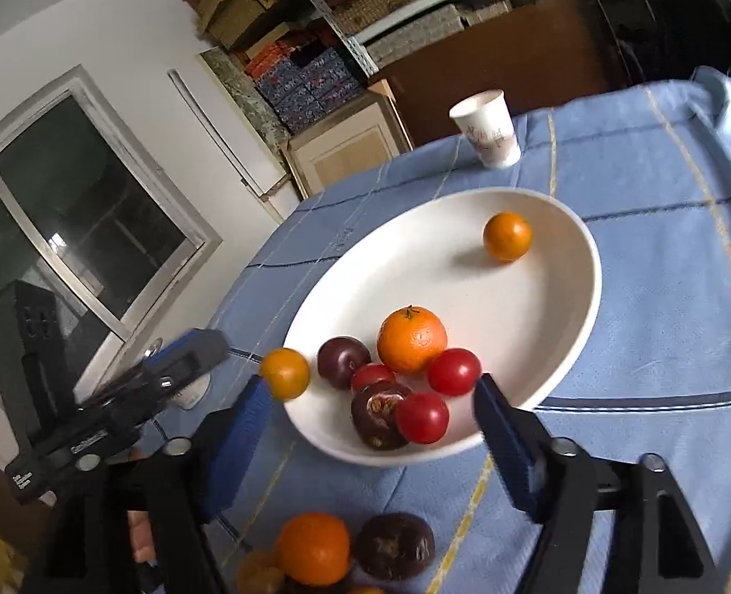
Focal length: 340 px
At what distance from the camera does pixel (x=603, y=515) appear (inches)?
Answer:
Roughly 4.1 inches.
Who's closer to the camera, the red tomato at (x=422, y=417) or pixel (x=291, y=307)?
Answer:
The red tomato at (x=422, y=417) is closest.
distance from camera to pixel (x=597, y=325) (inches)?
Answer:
I'd say 6.8 inches.
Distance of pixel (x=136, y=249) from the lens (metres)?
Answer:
Close to 1.203 metres.
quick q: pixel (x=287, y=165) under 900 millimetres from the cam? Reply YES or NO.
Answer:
NO
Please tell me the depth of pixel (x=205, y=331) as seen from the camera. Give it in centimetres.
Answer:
The camera is 15.6 centimetres from pixel (x=205, y=331).
